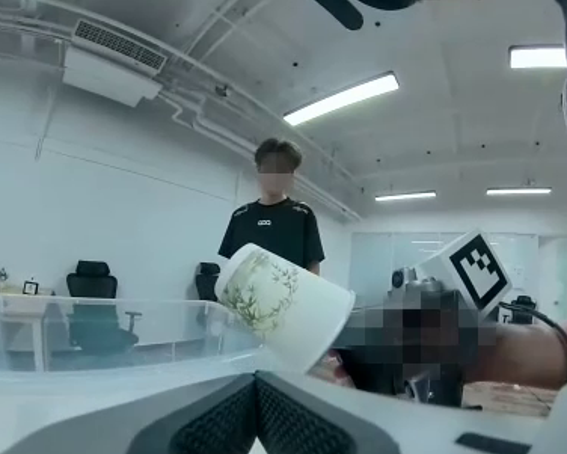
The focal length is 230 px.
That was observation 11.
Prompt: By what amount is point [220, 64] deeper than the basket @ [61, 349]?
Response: 2.18 meters

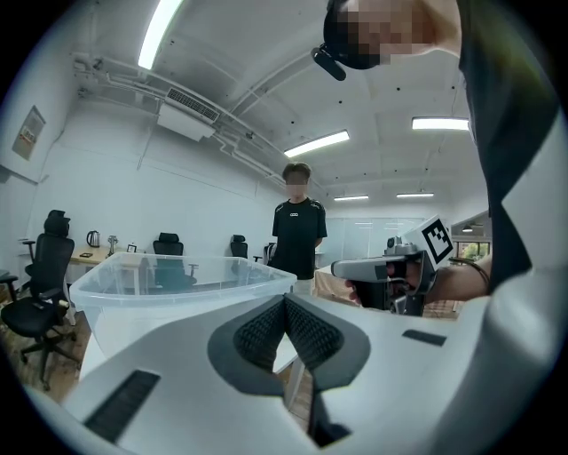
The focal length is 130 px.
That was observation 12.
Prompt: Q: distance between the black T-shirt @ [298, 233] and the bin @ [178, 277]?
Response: 0.86 meters

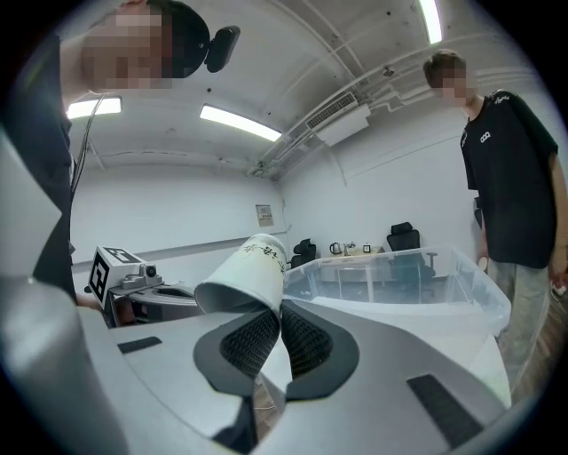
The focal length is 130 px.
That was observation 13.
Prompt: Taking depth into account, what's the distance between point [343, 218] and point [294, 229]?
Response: 1.35 meters

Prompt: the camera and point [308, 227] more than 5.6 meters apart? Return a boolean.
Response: false

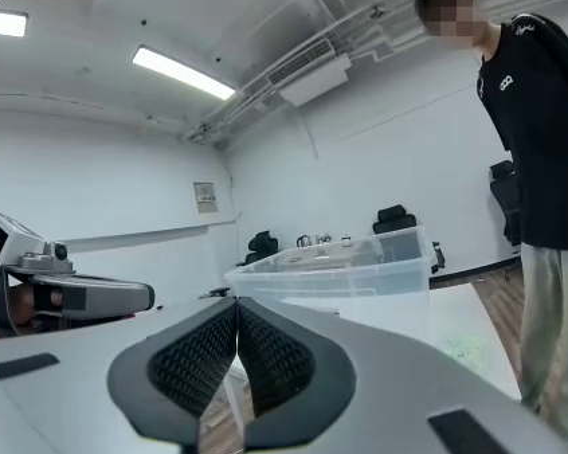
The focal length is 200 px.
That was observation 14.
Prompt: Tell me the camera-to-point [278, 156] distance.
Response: 3.26 meters

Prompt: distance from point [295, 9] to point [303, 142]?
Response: 1.84 meters

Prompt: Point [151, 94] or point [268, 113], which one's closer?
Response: point [151, 94]

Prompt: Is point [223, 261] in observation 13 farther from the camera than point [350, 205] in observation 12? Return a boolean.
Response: false

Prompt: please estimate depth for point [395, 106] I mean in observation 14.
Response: 2.33 meters

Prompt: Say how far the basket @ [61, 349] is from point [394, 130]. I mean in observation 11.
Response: 4.71 meters

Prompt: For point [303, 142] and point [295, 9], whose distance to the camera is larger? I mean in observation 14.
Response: point [303, 142]

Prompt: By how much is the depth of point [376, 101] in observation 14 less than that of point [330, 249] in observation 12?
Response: 3.25 meters

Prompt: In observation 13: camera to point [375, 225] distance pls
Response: 2.13 meters

